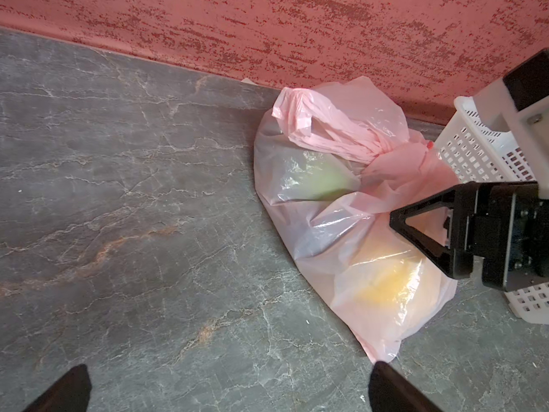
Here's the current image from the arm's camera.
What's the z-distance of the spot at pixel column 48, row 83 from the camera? ~0.29 m.
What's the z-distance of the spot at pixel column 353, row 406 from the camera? ~0.27 m.
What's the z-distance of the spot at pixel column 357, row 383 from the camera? ~0.29 m.
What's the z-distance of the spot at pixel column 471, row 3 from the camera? ~0.50 m.
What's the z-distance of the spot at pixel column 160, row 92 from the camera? ~0.36 m.
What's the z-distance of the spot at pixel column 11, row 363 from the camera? ~0.17 m.
